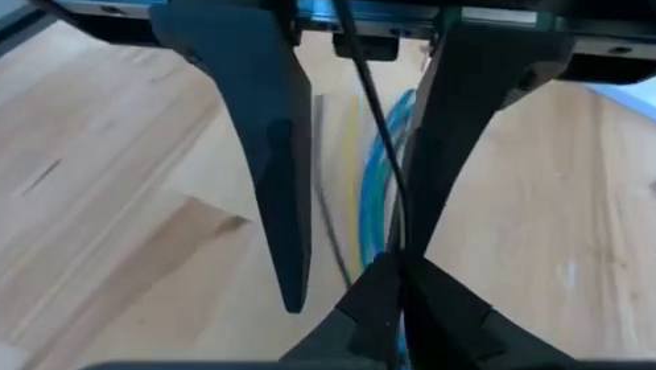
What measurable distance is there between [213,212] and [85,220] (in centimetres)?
4.6

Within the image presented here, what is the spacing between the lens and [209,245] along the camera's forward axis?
0.169m

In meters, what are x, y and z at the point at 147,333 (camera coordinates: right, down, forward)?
(-0.060, 0.050, 0.145)

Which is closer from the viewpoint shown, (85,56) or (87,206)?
(87,206)

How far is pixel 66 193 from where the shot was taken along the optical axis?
17.1cm

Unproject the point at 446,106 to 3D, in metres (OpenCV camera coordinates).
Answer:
(0.027, -0.018, 0.098)

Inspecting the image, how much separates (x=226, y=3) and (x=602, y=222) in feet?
0.716

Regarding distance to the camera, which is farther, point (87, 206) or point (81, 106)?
point (81, 106)

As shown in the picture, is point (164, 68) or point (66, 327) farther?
point (164, 68)

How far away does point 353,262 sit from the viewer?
0.177 m

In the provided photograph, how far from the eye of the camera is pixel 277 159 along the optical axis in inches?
4.00

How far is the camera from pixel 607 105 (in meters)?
0.293

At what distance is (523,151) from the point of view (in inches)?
9.55

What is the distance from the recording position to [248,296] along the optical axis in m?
0.159

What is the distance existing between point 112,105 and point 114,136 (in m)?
0.019

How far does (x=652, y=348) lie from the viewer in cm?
17.6

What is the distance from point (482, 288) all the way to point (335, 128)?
106mm

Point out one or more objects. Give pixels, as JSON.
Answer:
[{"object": "zip tie strand", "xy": [393, 238]}]
